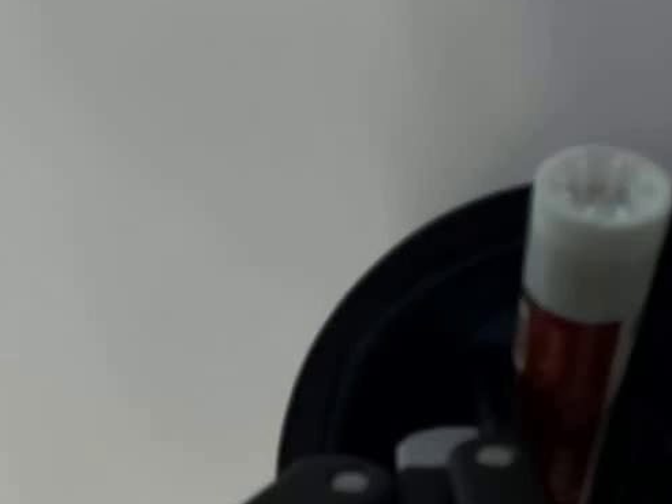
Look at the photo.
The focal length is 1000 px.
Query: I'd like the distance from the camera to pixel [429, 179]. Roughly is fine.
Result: 10 inches
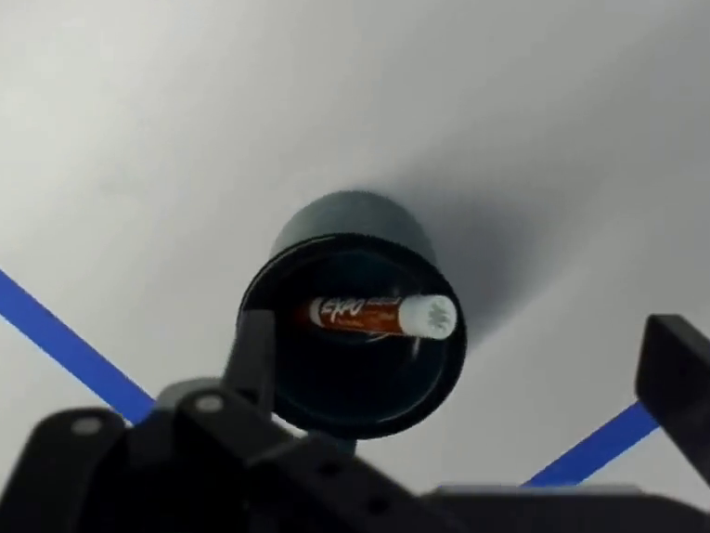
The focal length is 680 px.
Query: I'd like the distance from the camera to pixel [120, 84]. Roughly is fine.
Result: 14 inches
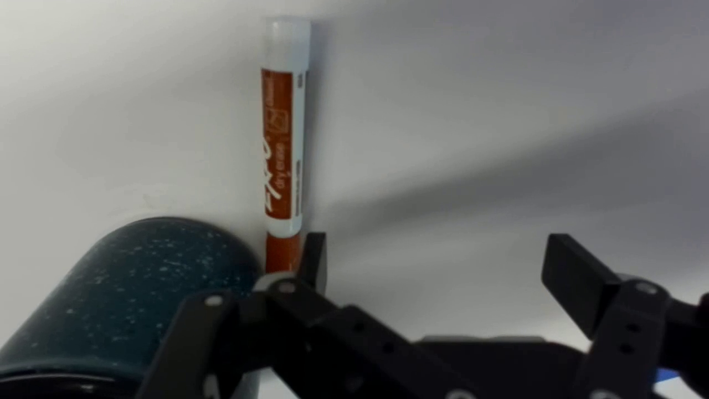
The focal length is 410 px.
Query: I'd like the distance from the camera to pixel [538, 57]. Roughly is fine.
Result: 7 inches
